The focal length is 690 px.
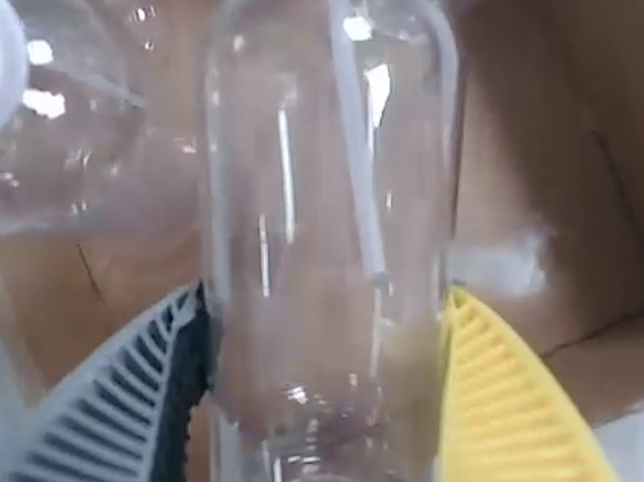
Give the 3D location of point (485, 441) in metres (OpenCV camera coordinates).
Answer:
(0.021, 0.026, 0.093)

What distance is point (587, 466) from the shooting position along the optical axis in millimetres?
88

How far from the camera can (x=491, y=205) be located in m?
0.18

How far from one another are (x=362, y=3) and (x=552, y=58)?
9.8 centimetres

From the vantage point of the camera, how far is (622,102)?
6.39 inches

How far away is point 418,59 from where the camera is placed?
0.10m

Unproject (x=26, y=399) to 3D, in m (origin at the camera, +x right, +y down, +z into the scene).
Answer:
(-0.076, 0.041, 0.175)

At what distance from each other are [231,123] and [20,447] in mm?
52

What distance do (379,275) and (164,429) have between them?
0.04 metres

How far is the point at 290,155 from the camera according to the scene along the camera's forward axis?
10.0 centimetres

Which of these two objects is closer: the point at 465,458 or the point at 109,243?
the point at 465,458

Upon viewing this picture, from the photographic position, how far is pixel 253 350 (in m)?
0.11

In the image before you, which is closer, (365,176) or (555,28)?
(365,176)

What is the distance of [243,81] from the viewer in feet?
0.33

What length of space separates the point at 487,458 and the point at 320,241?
0.04 m

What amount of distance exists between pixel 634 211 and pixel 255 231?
116 millimetres

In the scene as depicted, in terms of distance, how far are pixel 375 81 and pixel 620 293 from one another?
0.11m

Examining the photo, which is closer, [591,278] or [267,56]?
[267,56]

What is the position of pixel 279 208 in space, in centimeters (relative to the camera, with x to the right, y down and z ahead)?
(-0.6, -0.5, 10.2)

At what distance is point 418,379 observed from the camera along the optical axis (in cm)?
10.9

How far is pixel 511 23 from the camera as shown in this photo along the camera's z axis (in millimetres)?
178
